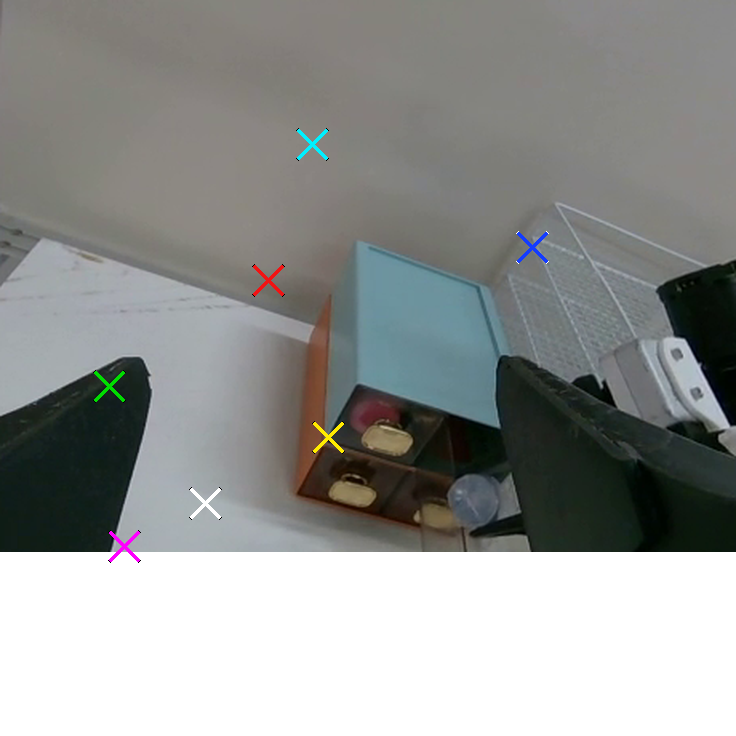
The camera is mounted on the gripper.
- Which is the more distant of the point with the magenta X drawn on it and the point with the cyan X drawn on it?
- the point with the cyan X drawn on it
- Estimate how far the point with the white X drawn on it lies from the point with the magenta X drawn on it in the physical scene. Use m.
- ~0.075 m
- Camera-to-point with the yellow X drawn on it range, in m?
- ~0.501 m
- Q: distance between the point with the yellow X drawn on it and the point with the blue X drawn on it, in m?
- ~0.359 m
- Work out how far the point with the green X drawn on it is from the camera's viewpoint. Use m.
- ~0.122 m
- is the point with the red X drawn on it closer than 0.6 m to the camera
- no
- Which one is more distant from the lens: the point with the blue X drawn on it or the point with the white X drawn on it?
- the point with the blue X drawn on it
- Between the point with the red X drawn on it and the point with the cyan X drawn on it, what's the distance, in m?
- ~0.184 m
